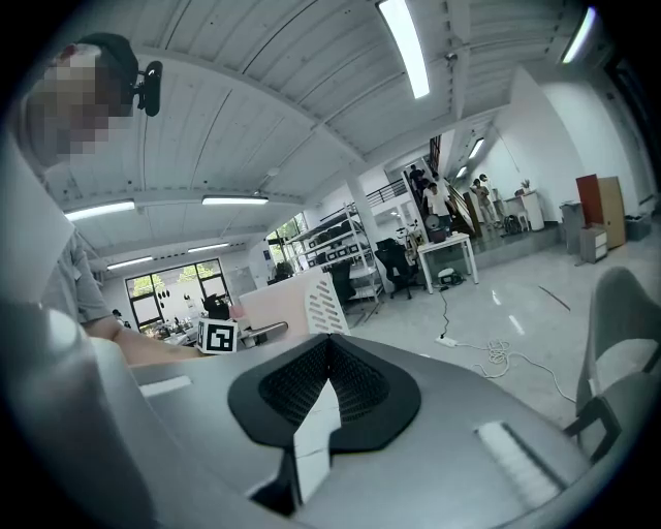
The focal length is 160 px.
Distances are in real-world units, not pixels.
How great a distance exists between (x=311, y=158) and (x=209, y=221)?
283.9 centimetres

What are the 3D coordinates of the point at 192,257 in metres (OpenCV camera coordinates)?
(-4.277, -0.069, 3.921)

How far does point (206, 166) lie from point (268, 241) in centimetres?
309.4

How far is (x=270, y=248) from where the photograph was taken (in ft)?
15.06

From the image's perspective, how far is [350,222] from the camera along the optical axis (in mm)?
2823

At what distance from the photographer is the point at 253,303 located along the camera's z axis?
0.36 m

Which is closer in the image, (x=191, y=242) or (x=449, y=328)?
(x=449, y=328)

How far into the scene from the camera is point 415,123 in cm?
209.3

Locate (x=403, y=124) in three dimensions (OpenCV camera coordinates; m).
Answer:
(1.282, -2.398, 2.100)

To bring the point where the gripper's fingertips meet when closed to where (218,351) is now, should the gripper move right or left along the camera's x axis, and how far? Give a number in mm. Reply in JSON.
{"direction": "left", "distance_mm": 207}

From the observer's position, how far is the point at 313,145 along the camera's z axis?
2191 millimetres

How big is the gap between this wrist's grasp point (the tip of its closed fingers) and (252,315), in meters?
0.32

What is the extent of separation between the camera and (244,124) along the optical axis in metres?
1.35

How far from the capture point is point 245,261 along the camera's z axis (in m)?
4.53

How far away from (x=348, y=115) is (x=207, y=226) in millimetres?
3989

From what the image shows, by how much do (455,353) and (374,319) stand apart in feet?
4.17

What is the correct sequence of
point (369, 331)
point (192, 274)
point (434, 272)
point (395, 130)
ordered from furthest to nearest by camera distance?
point (192, 274), point (434, 272), point (395, 130), point (369, 331)

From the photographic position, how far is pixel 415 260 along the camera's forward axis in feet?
8.44

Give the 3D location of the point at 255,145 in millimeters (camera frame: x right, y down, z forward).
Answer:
(-1041, -1594, 1759)

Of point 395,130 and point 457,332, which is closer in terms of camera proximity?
point 457,332

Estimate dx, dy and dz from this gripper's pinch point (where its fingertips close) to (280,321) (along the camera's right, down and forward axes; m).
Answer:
(-0.120, 0.103, 0.263)

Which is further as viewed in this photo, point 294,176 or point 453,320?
point 294,176

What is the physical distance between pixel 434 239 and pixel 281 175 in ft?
9.66

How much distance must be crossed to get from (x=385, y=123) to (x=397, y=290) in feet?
10.07

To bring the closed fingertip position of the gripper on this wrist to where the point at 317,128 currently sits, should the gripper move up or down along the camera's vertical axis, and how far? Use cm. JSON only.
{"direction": "up", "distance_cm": 167.5}

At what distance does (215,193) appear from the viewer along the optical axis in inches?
89.39

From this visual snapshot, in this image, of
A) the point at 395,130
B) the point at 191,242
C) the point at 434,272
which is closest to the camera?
the point at 395,130
